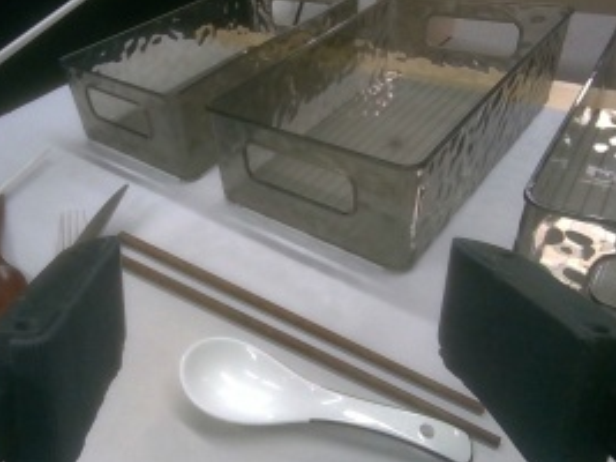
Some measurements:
The depth gap between the white ceramic spoon at column 303, row 398 and the farther surface at column 522, row 26 is 7.9 inches.
Measured from the camera, the surface at column 118, row 68 is 18.3 inches away.
As for the surface at column 81, row 229 and the surface at column 467, row 403, the farther away is the surface at column 81, row 229.
The camera's distance to the surface at column 213, row 204 comes out to 14.6 inches.
In this image, the depth of the surface at column 139, row 419 is roughly 9.5 inches.
